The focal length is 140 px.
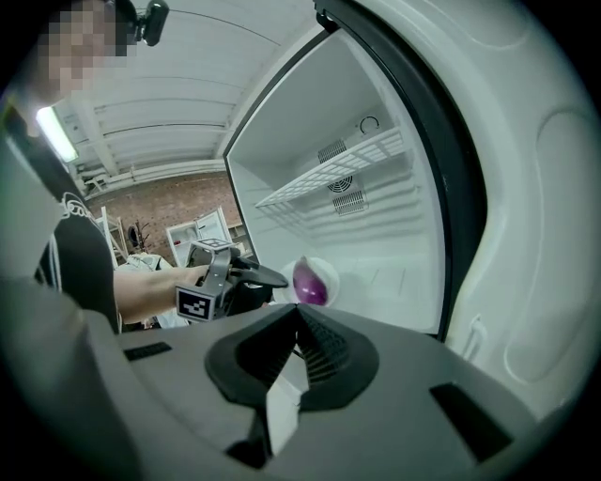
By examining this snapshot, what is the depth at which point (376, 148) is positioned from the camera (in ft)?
0.59

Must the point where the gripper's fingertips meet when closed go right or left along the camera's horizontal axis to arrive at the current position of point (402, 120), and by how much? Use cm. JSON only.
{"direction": "right", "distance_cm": 11.4}

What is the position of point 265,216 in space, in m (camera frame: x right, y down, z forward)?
(-0.096, -0.057, 0.408)

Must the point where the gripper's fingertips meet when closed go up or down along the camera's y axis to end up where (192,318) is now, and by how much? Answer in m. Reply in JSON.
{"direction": "down", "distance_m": 0.066}

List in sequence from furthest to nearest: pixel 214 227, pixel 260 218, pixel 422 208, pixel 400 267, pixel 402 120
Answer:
pixel 214 227 → pixel 260 218 → pixel 400 267 → pixel 422 208 → pixel 402 120

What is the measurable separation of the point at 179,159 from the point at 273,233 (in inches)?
130.40

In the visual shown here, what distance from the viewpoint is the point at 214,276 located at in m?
0.19

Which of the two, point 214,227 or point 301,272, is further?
point 214,227

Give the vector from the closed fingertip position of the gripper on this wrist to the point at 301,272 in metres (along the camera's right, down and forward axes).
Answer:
(0.013, 0.005, 0.114)

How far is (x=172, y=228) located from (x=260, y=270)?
2.30 m

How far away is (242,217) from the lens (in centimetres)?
37.7

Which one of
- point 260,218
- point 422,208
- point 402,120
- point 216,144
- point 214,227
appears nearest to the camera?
point 402,120

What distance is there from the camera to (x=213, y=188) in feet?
8.72

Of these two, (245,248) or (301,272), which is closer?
(301,272)

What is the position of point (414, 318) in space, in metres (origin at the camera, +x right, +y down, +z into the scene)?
(0.166, 0.117, 0.151)

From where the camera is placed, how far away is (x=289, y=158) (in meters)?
0.43

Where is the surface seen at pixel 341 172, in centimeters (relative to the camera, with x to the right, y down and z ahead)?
(9.1, -13.3, 27.6)

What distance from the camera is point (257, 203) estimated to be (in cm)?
39.3

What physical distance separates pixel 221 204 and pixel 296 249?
287.2 cm

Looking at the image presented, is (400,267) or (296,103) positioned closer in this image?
(296,103)

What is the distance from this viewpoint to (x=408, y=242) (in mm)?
296

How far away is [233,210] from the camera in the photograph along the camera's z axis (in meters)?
2.91

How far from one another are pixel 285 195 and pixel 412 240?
0.34 meters

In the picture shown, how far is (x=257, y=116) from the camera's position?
9.23 inches

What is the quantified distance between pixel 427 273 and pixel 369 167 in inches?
10.64

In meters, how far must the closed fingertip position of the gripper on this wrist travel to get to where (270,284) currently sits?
0.15

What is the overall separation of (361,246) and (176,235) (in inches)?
101.81
